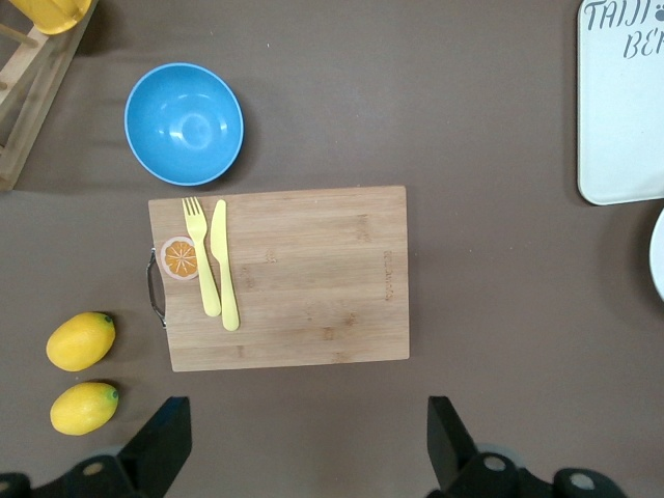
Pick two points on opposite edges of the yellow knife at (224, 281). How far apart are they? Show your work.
True span ≈ 16.7 cm
Edges: (215, 204), (230, 330)
Span in pixels = √((230 − 215)² + (330 − 204)²) = 127 px
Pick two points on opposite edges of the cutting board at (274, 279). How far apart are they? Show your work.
True span ≈ 32.1 cm
Edges: (163, 285), (406, 272)
Span in pixels = √((406 − 163)² + (285 − 272)²) = 243 px
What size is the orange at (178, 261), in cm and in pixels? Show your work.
True span ≈ 5.6 cm
Edges: (177, 236), (180, 279)
Span in pixels = √((180 − 177)² + (279 − 236)²) = 43 px
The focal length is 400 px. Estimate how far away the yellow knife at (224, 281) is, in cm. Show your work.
Depth = focal length × true span ÷ span in pixels = 400 × 16.7 ÷ 127 = 52.6 cm
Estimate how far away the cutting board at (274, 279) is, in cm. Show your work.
Depth = focal length × true span ÷ span in pixels = 400 × 32.1 ÷ 243 = 52.8 cm
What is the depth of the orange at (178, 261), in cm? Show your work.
Depth = focal length × true span ÷ span in pixels = 400 × 5.6 ÷ 43 = 52.1 cm
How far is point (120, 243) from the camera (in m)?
0.53
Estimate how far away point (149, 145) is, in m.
0.47
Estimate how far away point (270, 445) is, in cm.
58.8
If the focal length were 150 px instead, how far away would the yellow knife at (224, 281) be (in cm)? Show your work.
Depth = focal length × true span ÷ span in pixels = 150 × 16.7 ÷ 127 = 19.7 cm
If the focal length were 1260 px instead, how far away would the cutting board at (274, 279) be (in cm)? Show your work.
Depth = focal length × true span ÷ span in pixels = 1260 × 32.1 ÷ 243 = 166.4 cm
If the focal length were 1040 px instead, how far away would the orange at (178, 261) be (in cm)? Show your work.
Depth = focal length × true span ÷ span in pixels = 1040 × 5.6 ÷ 43 = 135.4 cm
